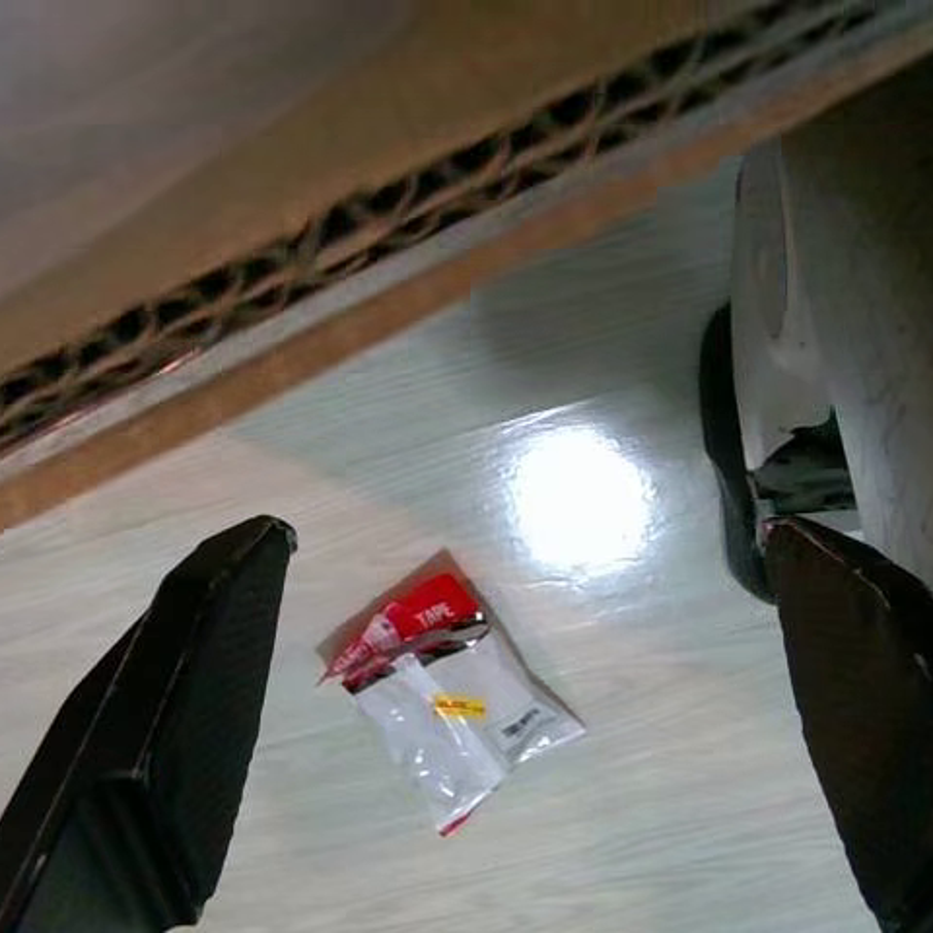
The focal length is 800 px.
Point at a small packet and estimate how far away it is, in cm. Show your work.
Pixel: (434, 671)
Edge pixels: (385, 741), (513, 645)
Apparent size = √((513 − 385)² + (741 − 645)²) = 160 px
Actual size ≈ 11.2 cm
Depth = focal length × actual size / apparent size = 800 × 11.2 / 160 = 56.0 cm
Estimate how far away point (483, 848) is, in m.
0.582
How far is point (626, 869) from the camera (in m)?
0.590
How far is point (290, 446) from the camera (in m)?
0.488
